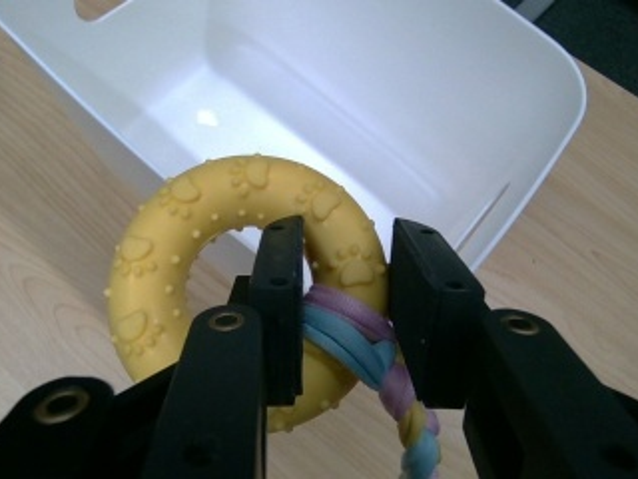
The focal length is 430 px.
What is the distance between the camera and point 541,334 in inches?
2.70

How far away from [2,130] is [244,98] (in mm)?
184

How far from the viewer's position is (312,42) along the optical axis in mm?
325

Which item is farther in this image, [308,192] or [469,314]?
[308,192]

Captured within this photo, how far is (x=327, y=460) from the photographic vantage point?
273 mm

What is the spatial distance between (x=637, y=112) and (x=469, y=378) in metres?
0.440

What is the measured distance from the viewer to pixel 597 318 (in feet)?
1.076

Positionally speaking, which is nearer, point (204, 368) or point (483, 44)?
point (204, 368)

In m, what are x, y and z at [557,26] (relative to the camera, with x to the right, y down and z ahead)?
(0.714, -0.637, 1.301)

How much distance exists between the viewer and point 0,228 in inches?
11.73

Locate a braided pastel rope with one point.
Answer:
(369, 360)

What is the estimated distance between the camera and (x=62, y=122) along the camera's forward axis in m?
0.330

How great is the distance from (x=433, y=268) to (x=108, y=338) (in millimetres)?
263

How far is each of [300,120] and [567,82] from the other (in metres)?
0.195

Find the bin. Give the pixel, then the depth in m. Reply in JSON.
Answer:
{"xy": [531, 110], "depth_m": 0.235}

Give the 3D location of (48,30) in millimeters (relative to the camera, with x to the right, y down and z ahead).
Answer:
(-151, -116, 238)

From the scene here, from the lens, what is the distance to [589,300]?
332mm

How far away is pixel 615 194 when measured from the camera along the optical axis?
36.7cm

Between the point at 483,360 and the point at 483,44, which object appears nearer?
the point at 483,360

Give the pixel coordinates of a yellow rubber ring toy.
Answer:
(192,240)
